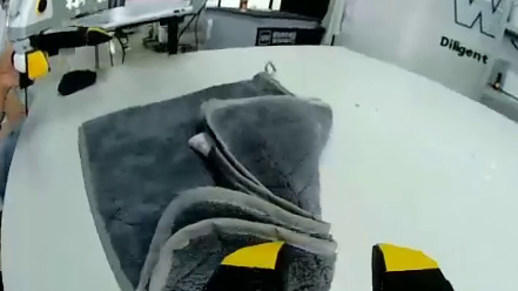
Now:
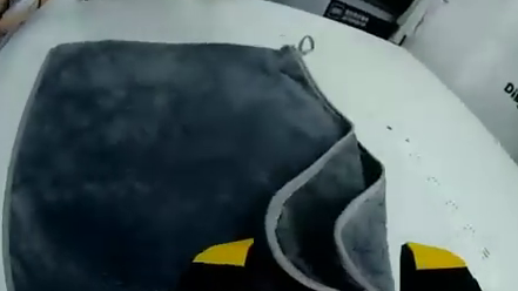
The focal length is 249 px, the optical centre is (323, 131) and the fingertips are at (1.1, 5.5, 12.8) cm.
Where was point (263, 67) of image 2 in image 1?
[252, 93]
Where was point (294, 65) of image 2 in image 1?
[270, 85]
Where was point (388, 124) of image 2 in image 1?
[355, 103]
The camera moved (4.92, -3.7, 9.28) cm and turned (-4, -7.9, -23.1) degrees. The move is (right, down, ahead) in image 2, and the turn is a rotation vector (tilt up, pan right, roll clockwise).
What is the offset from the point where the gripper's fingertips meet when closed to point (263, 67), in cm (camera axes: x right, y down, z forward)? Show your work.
Match in image 1: (252, 93)
Lens distortion: small
Without the rotation = (252, 93) rotated by (4, 7.9, 23.1) degrees = (310, 59)
Parallax in x = 310 − 263 = 47 px
Pixels from centre = 310 − 323 = -13 px
Depth = (focal length × move right − pixels from centre × move ahead) ÷ parallax = (249 × 4.92 − (-13) × 9.28) ÷ 47 = (1225.08 − (-120.64)) ÷ 47 = 1345.72 ÷ 47 = 28.6 cm
Right of the camera ≈ -7.2 cm
Down from the camera ≈ -7.8 cm
From the fingertips = (right, down, depth) − fingertips = (-7.2, -7.8, 28.6) − (1.1, 5.5, 12.8) = (-8.3, -13.3, 15.8) cm
Between the fingers? no
